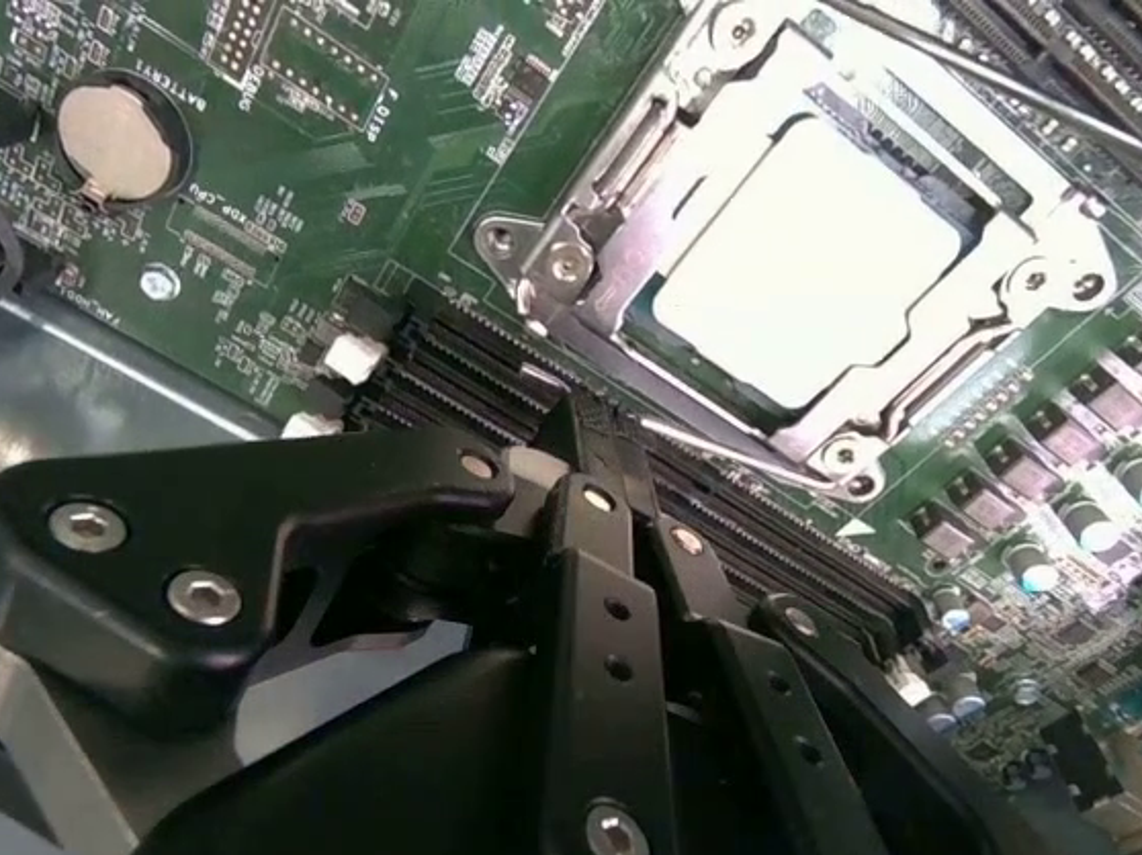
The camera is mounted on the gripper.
Can you tell me which is farther away, the thin metal locking lever or the coin battery?
Answer:
the thin metal locking lever
Planning a pinch grasp on the coin battery: how wide is it? [centimeters] Don't use digits.
Answer:
two centimetres
Looking at this photo, what's the depth of the cpu cover? [centimeters] Don't use digits.
Answer:
fourteen centimetres
